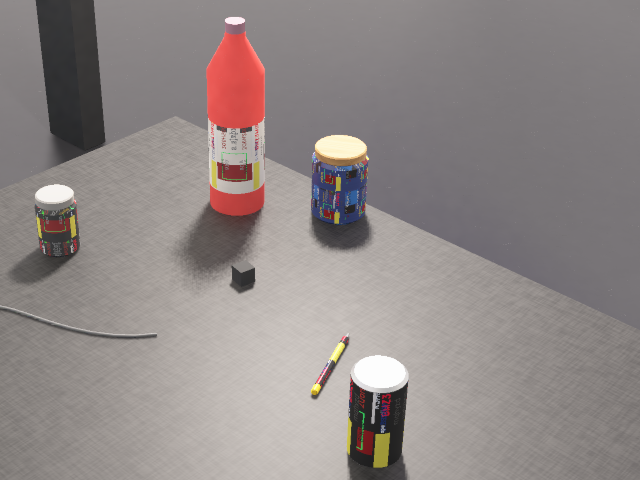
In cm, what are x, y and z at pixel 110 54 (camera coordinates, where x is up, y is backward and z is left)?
(75.4, -456.0, 85.2)

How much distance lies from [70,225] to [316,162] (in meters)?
0.385

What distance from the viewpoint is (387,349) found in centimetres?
150.9

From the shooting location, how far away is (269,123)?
4070mm

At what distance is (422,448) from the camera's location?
1.348 metres

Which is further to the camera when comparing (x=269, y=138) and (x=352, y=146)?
(x=269, y=138)

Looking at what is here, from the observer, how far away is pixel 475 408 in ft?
4.633

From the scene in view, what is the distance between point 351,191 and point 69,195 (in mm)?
428

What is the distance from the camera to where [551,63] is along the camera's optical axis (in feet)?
15.117

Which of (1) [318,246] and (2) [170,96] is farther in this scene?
(2) [170,96]

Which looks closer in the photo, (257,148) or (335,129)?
(257,148)

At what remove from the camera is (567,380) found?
146.4 centimetres

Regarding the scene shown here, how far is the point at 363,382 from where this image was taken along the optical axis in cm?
125.9

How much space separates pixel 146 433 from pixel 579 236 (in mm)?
2357

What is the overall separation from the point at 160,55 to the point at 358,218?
9.721 feet

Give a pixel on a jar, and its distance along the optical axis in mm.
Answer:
(57, 220), 1636 mm

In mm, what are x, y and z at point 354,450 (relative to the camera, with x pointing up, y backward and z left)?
(-246, -1312, -40)

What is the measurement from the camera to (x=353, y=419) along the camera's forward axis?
4.237ft
